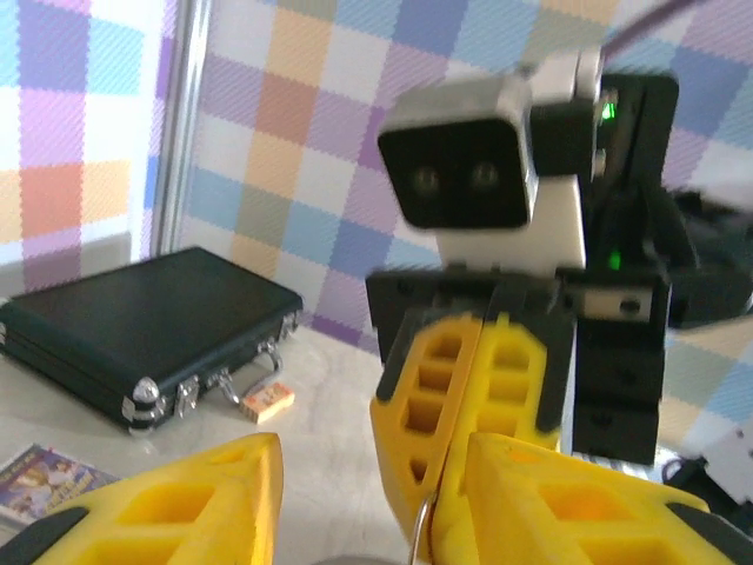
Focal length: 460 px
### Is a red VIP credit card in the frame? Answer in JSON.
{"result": false}

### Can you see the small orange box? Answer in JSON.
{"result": true}

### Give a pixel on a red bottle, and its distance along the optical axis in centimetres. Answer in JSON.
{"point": null, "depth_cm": null}

